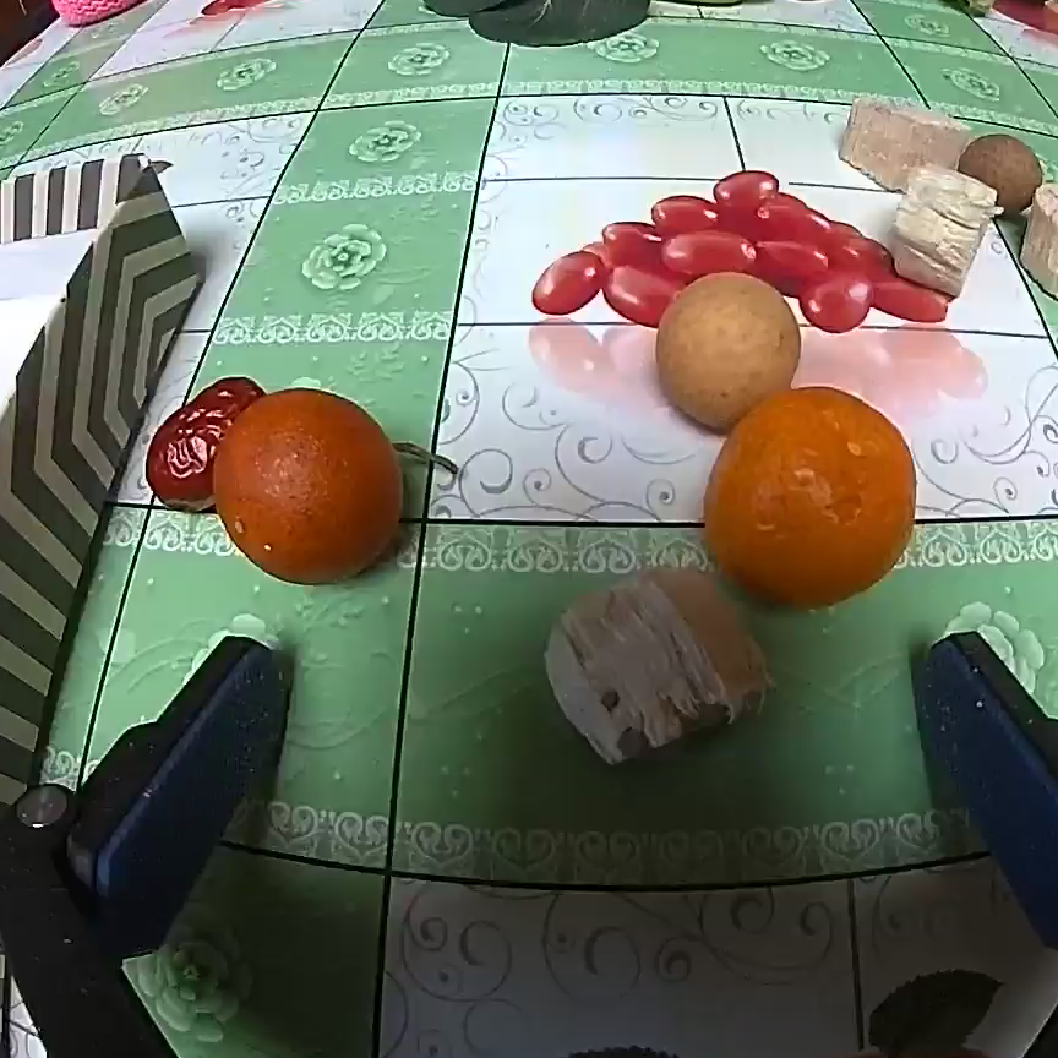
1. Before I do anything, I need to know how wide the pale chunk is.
roughly 2.7 centimetres
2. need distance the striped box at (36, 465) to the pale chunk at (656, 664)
~11.2 centimetres
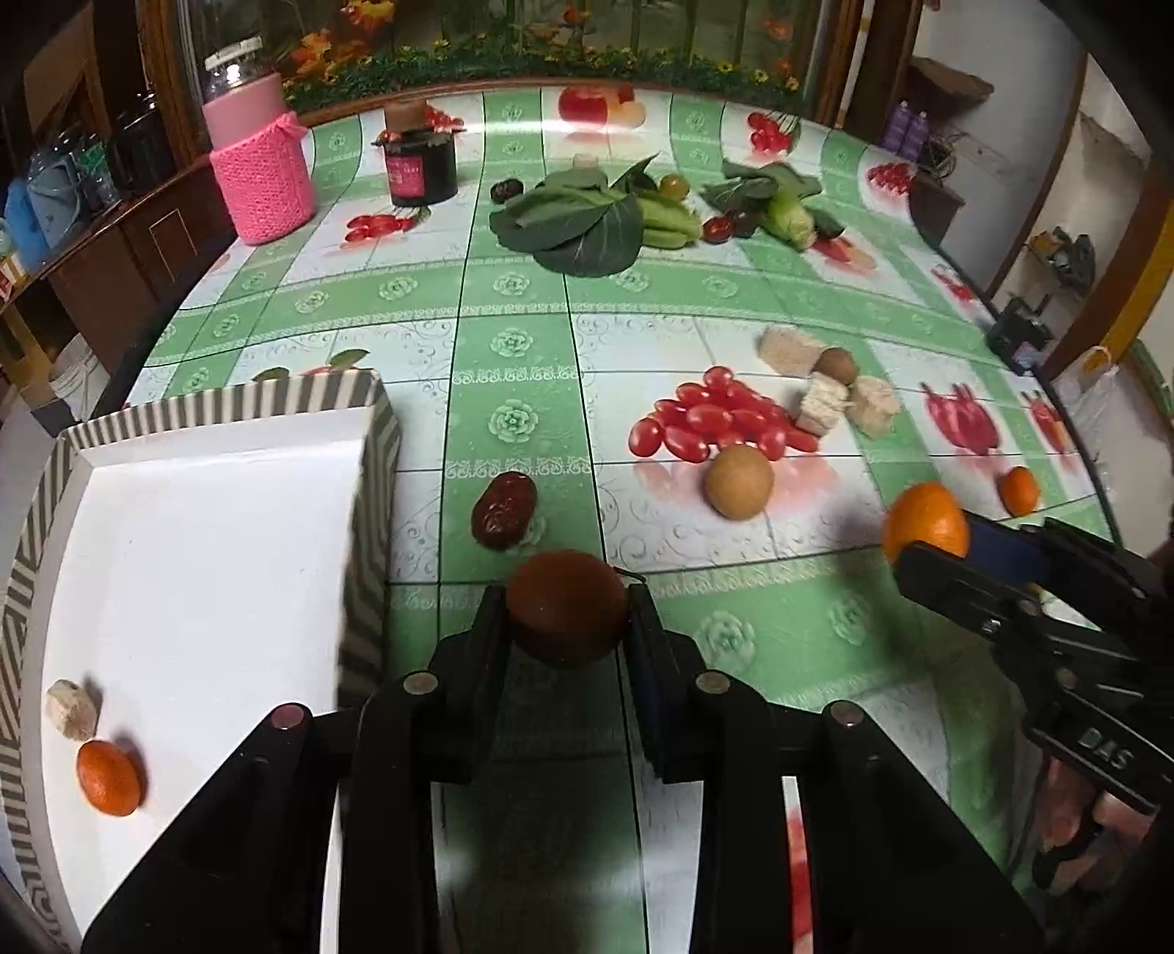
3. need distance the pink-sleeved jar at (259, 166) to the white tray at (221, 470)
~25.4 centimetres
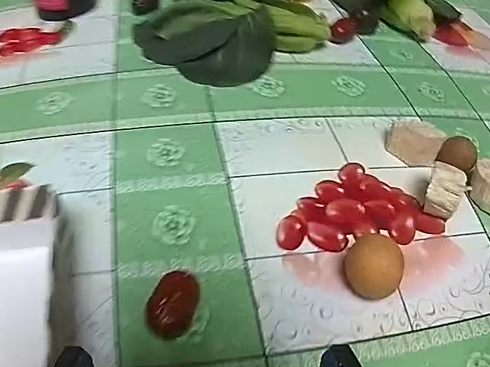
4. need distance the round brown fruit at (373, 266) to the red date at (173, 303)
~8.2 centimetres
